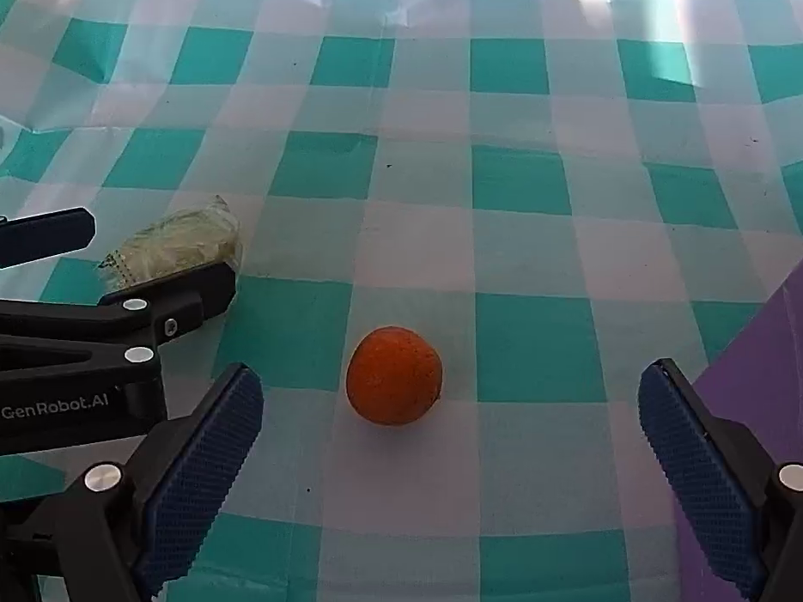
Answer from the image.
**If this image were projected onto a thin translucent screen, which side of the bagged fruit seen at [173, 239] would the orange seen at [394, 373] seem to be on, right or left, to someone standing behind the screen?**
left

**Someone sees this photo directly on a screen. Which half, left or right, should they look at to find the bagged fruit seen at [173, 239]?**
left

